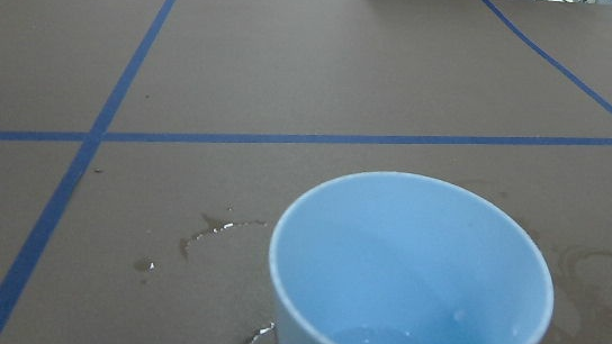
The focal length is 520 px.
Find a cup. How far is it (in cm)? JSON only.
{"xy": [411, 286], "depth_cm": 19.0}
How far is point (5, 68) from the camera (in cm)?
39.5
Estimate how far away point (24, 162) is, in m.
0.296
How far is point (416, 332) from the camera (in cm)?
19.4
